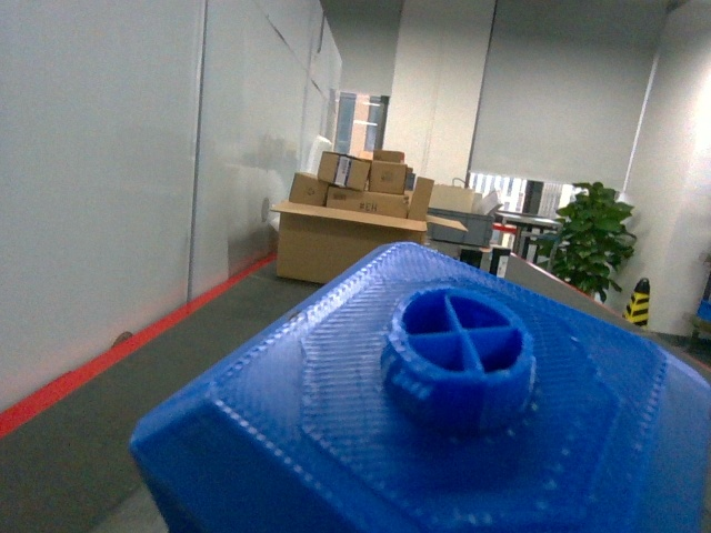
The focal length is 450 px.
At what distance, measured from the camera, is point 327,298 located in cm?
9.4

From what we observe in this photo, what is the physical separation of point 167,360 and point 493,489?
840mm

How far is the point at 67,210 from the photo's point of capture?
678 mm

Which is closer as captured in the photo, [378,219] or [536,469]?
[536,469]

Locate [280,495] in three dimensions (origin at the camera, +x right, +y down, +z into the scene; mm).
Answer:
(-12, 30, 62)

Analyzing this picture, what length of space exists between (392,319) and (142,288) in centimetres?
96.1

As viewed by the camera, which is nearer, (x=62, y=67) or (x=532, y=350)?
(x=532, y=350)

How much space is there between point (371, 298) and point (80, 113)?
0.771 metres

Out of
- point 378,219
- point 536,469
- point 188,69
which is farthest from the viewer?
point 378,219

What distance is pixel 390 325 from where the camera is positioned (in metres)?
0.081

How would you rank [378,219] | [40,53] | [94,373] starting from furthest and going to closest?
[378,219] → [94,373] → [40,53]

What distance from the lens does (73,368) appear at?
73.8 centimetres

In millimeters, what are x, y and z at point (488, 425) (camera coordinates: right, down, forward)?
(18, 22, 66)

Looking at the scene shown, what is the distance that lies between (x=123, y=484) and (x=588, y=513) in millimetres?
563

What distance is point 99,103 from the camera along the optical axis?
0.712m

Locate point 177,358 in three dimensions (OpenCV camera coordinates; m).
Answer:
(-0.344, 0.147, 0.818)

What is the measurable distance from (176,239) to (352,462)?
1.075m

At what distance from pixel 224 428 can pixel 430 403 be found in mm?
31

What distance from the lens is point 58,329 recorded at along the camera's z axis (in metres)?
0.693

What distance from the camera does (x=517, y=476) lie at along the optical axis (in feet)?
0.202

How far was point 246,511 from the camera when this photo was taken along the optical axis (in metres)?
0.064

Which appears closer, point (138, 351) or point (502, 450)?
point (502, 450)

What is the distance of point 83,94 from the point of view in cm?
67.5
